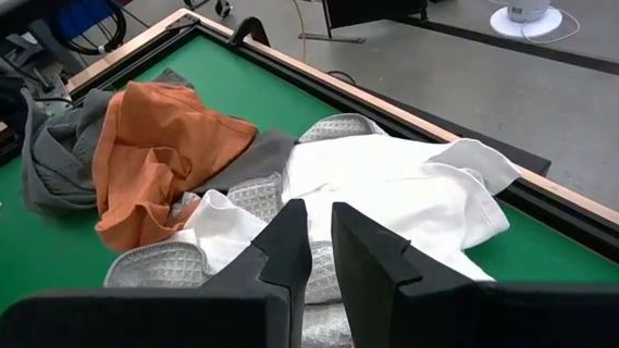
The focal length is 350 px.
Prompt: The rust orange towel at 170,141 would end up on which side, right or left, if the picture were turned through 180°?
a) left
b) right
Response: b

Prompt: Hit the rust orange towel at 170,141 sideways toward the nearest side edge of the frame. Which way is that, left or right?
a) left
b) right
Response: a

